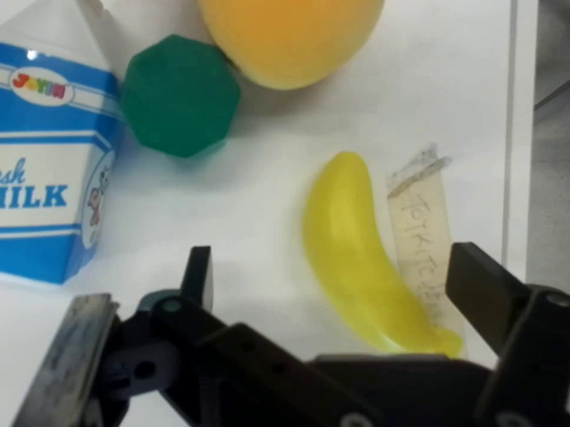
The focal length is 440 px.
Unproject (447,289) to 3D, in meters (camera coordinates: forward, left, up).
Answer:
(0.168, -0.061, -0.029)

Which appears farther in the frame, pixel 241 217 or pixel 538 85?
pixel 538 85

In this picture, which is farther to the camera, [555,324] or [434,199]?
[434,199]

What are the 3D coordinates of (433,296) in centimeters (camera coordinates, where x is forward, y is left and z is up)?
(19.8, -6.6, -3.7)

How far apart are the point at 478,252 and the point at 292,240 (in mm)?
73

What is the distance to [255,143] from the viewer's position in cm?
18.4

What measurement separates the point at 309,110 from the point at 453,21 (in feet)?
0.23

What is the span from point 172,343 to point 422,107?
0.469ft

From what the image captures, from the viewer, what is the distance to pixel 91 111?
0.14 meters

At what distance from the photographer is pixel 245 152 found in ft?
0.60

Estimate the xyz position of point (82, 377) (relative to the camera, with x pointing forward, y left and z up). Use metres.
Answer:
(0.085, 0.041, -0.033)

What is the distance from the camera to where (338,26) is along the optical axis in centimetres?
13.3

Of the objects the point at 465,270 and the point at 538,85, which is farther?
the point at 538,85

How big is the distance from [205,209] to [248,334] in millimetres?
98

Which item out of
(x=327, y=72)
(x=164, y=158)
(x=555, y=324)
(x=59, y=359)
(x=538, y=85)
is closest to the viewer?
(x=59, y=359)

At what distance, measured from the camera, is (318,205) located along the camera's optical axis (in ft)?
0.61

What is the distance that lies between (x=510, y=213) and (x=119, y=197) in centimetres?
17.0

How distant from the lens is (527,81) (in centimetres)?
19.3

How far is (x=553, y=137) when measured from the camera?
3.580ft

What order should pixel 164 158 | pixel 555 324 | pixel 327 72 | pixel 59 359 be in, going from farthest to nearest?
pixel 164 158
pixel 327 72
pixel 555 324
pixel 59 359

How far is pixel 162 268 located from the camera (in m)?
0.19

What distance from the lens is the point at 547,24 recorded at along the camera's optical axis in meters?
1.07

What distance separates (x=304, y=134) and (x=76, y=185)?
3.67 inches
